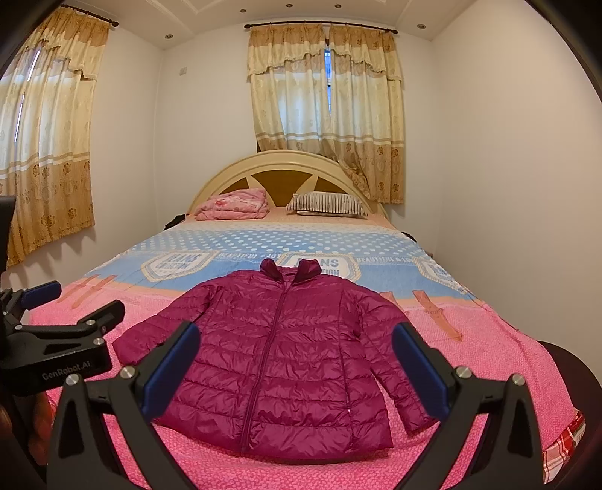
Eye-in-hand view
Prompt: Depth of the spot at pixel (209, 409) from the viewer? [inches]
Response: 11.4

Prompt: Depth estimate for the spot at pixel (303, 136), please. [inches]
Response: 74.9

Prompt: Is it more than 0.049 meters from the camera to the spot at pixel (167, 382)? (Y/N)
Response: Y

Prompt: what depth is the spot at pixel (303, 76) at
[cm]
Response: 166.6

